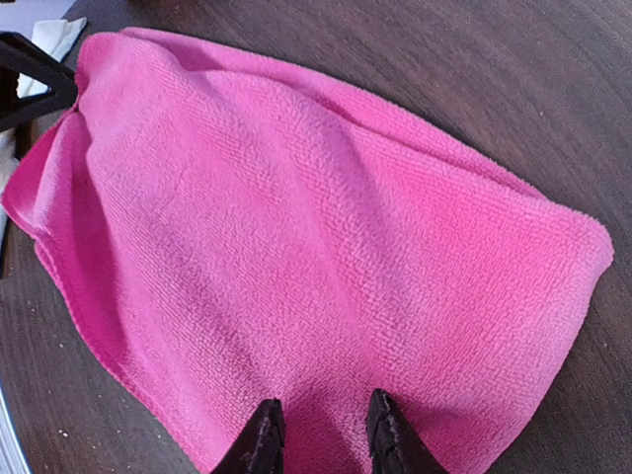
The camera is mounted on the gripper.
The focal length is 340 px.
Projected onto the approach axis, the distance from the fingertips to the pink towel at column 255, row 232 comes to 4 centimetres.
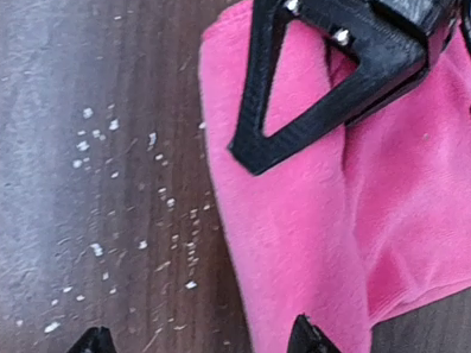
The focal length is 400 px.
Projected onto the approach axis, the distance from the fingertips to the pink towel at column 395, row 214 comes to 8 centimetres.
